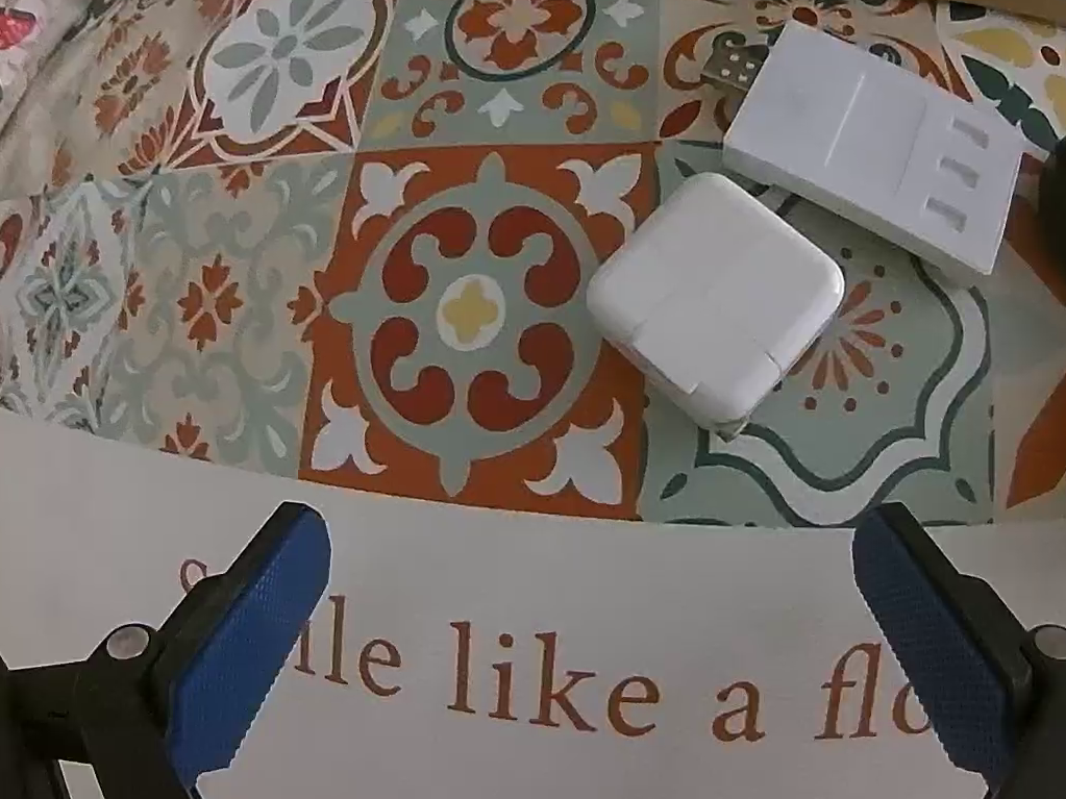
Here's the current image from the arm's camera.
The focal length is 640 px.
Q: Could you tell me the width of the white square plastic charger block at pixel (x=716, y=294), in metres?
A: About 0.043 metres
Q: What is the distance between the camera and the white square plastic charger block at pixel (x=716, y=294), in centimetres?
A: About 13.1 centimetres
